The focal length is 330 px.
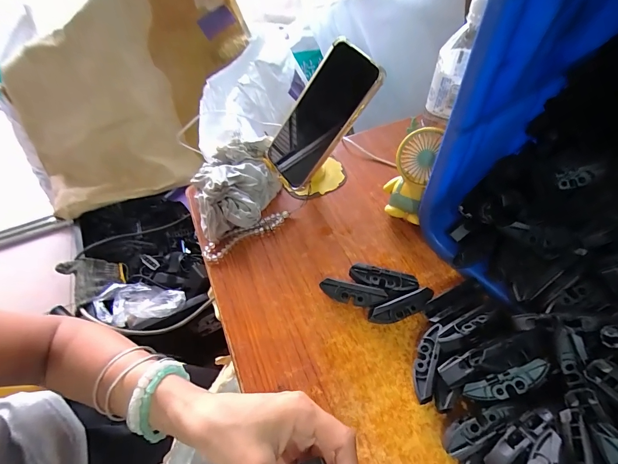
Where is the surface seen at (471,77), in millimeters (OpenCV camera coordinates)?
(122, -116, 250)

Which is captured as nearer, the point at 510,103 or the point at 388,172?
the point at 510,103

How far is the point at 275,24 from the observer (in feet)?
3.376

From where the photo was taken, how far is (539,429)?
0.800 feet

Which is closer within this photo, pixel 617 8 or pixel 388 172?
pixel 617 8

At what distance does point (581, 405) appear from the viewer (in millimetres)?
249

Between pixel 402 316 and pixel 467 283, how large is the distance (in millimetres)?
78

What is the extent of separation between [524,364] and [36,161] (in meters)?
1.399

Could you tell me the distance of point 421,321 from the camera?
0.344 meters

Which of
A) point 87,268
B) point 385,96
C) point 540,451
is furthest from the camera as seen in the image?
point 385,96

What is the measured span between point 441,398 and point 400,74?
1.054 metres

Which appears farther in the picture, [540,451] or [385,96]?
[385,96]

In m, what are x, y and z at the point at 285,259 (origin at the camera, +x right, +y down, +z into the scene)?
(-0.028, 0.032, 0.388)

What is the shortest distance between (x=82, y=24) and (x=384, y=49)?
78.9 centimetres

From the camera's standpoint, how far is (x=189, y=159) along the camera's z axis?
33.87 inches

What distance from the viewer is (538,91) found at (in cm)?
33.0

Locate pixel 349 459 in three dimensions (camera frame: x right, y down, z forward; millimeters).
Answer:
(26, 145, 211)

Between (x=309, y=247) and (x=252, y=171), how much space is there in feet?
0.416

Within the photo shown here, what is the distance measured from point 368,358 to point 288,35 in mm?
933

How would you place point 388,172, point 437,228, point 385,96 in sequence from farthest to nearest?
point 385,96
point 388,172
point 437,228

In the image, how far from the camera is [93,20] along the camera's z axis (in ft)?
2.647

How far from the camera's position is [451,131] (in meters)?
0.288

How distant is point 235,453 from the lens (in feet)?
0.680
